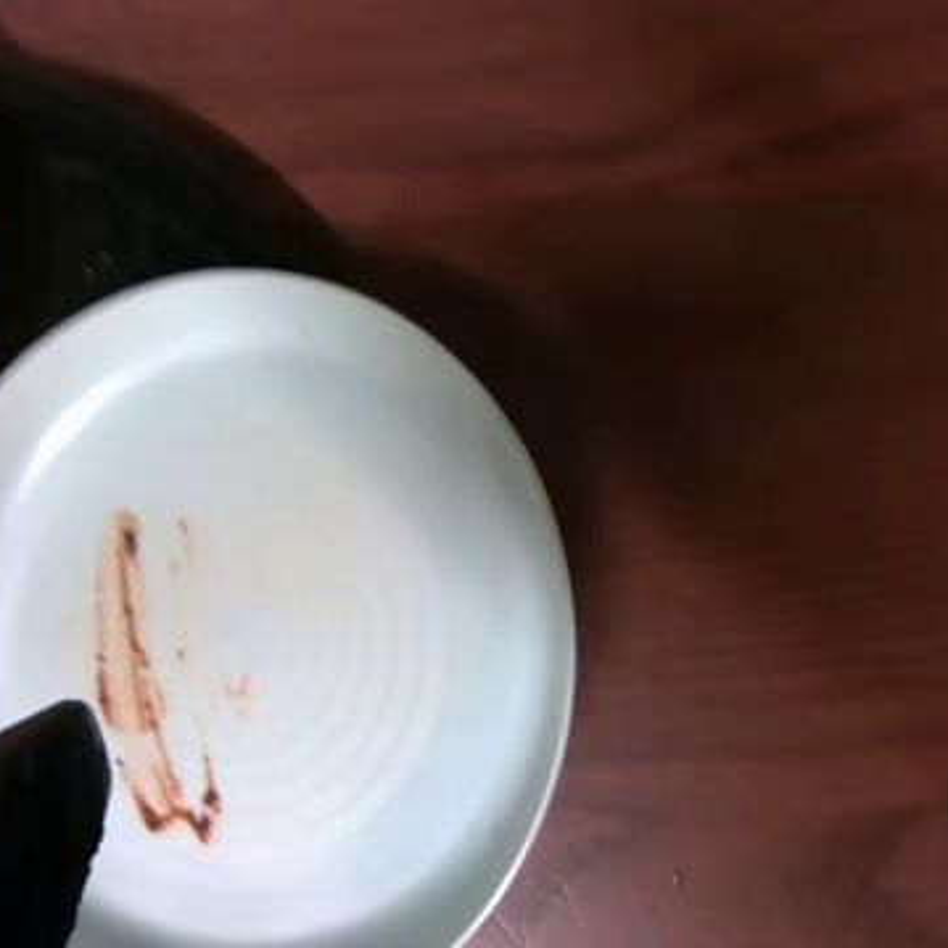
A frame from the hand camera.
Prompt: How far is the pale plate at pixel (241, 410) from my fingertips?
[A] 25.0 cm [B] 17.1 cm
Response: [B]

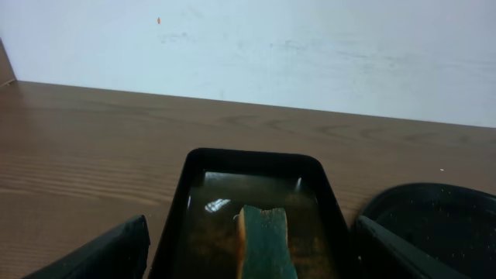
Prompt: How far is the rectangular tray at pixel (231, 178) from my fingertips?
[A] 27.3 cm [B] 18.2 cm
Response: [A]

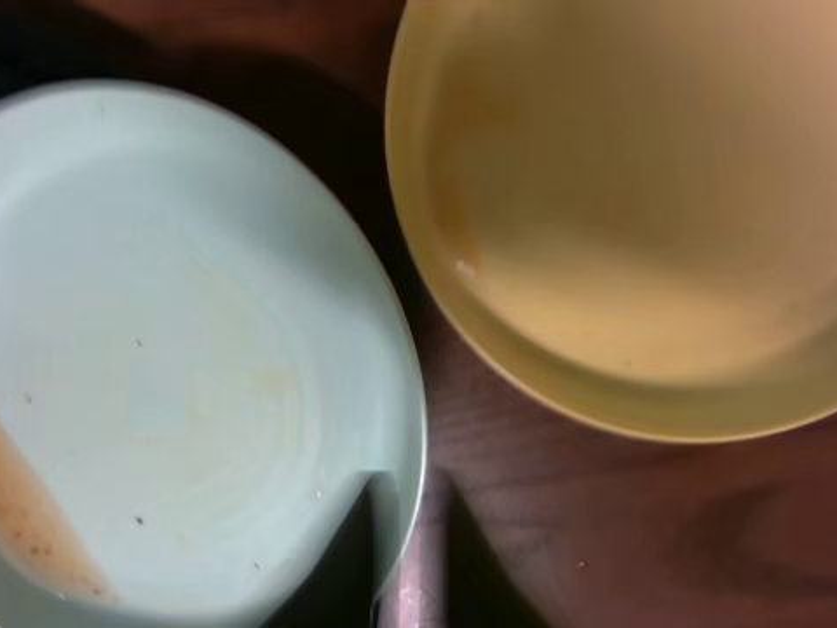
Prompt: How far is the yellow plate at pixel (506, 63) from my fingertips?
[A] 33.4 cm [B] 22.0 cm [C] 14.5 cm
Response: [C]

